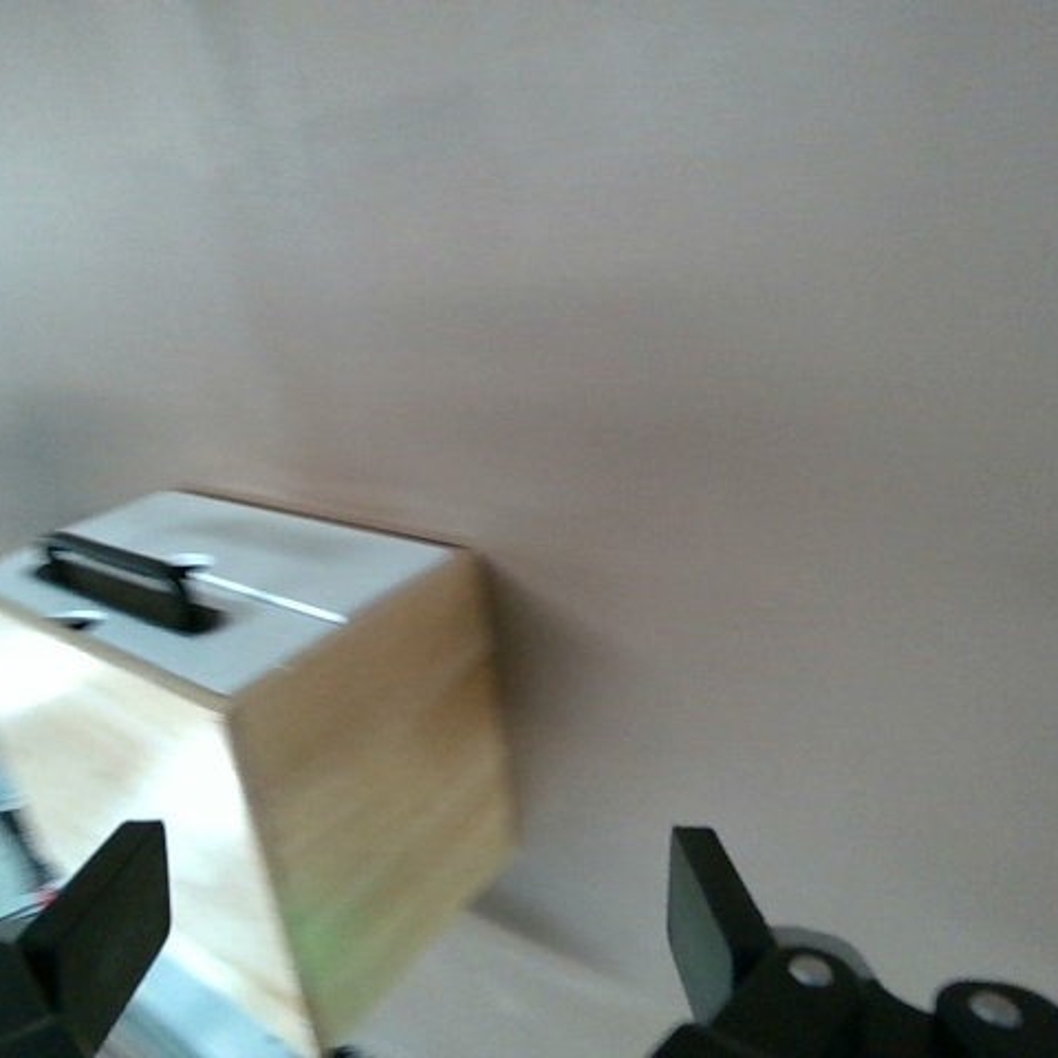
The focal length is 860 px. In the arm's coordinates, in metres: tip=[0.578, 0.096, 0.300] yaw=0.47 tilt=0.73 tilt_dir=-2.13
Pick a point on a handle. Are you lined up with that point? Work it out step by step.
Handle: pixel (142, 585)
Spot straight below the gripper: (863, 423)
Error right in the image ≈ -0.344 m
Error up in the image ≈ -0.128 m
Image right, in the arm's axes = (cos(yaw), sin(yaw)) = (cos(0.47), sin(0.47)) = (0.892, 0.453)
Image up, in the arm's axes = (-sin(yaw), cos(yaw)) = (-0.453, 0.892)
Move = error right · image right + error up · image up = -0.344 · (0.892, 0.453) + (-0.128) · (-0.453, 0.892) = (-0.249, -0.270) m
Goal = tip + move = (0.578, 0.096) + (-0.249, -0.270) = (0.329, -0.174) m
Distance to move = √((-0.249)² + (-0.270)²) = 0.367 m
Lined up (within 0.02 m)? 0.367 ≥ 0.02, so no
